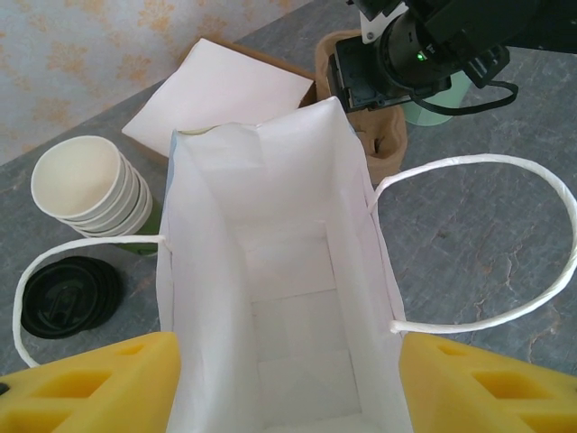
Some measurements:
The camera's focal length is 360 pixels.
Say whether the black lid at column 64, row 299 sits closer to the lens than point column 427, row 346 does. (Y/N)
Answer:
N
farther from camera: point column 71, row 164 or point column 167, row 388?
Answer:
point column 71, row 164
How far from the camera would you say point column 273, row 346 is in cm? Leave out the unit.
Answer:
42.1
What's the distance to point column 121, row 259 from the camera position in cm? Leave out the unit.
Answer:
48.4
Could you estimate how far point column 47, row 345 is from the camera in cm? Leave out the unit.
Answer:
44.7
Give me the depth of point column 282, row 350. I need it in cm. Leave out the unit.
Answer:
41.8
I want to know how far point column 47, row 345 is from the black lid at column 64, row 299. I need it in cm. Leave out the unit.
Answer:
8.4
